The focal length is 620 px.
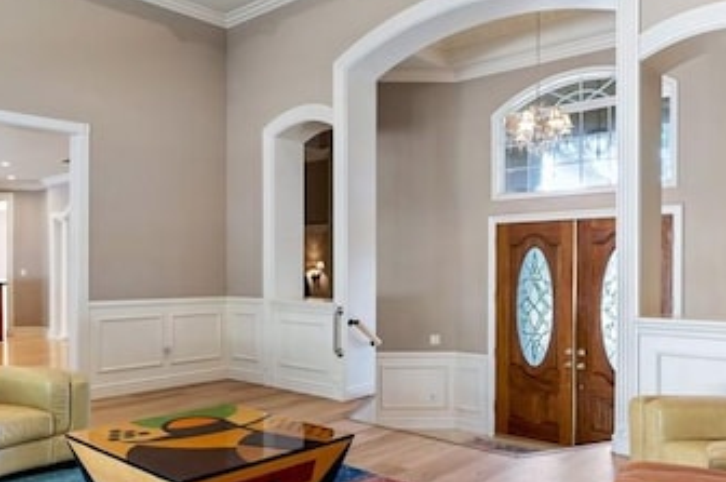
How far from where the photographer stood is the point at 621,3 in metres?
4.17

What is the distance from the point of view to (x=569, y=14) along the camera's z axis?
21.1 feet

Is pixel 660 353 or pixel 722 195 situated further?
pixel 722 195

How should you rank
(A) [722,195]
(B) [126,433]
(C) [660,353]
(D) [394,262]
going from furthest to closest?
(D) [394,262], (A) [722,195], (C) [660,353], (B) [126,433]

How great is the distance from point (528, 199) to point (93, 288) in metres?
4.66

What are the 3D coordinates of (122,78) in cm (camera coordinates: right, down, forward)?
(-226, -151, 568)

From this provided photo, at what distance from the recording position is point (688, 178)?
613 cm

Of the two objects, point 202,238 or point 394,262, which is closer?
point 202,238

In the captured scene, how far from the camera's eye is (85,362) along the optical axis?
5.30 meters

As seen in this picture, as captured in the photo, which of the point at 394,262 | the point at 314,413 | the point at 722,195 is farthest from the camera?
the point at 394,262

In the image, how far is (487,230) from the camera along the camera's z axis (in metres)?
7.44

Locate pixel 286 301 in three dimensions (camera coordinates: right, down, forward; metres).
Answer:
(-0.75, 0.58, 5.92)

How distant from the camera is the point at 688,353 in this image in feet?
12.8

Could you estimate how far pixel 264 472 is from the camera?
102 inches

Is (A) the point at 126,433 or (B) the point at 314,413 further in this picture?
(B) the point at 314,413

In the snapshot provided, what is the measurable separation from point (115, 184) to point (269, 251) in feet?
5.14

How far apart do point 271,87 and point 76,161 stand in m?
1.97

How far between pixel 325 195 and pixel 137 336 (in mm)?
4317

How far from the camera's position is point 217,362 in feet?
20.6

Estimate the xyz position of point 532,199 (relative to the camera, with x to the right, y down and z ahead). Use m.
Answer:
(1.85, -0.45, 7.10)

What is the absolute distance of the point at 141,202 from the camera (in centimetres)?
583

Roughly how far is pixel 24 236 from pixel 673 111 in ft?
39.0

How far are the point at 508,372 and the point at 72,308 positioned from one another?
15.7ft
